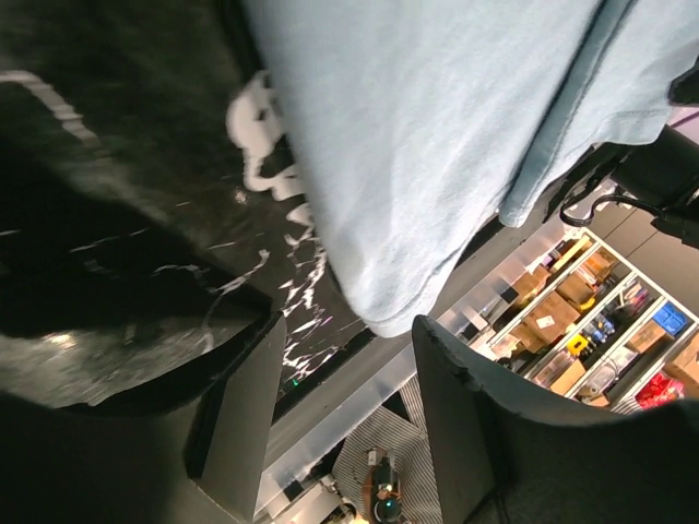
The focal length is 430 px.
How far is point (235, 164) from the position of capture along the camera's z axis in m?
0.083

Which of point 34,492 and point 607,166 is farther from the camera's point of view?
point 607,166

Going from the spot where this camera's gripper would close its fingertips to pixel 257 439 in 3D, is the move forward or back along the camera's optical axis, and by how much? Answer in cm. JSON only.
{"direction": "back", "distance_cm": 3.6}

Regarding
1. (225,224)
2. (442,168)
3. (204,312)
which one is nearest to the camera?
(225,224)

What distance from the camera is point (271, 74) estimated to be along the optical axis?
7.2 centimetres

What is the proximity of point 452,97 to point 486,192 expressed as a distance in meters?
0.080

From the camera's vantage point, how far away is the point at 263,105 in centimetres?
7.7

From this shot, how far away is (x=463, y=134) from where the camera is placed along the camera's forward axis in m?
0.133

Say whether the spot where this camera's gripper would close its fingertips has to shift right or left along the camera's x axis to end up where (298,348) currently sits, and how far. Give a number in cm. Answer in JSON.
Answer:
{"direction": "left", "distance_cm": 2.3}

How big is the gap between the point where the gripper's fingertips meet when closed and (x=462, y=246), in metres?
0.089

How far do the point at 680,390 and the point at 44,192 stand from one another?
4319 mm

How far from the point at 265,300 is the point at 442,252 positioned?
0.092 m

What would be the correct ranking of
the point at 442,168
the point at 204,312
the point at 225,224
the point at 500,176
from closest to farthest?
the point at 225,224 → the point at 204,312 → the point at 442,168 → the point at 500,176

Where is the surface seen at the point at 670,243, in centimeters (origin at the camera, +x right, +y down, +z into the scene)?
(272.3, -18.9, 359.4)

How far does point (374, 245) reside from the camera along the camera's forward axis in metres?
0.146

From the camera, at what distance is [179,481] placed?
0.209 feet

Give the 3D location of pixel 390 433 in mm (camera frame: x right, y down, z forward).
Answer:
(92, 393, 993)

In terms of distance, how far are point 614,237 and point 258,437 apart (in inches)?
173.80

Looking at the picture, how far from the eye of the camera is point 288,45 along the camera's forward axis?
0.220 ft

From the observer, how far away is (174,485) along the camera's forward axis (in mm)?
63

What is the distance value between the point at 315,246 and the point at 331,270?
0.025 m

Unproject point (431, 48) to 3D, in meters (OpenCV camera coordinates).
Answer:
(0.017, -0.046, 0.090)

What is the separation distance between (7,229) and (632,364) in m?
4.211

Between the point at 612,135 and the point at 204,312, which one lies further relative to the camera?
the point at 612,135

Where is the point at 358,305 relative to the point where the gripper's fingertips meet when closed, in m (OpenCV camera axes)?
(0.005, -0.003, 0.028)

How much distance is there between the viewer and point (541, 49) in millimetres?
123
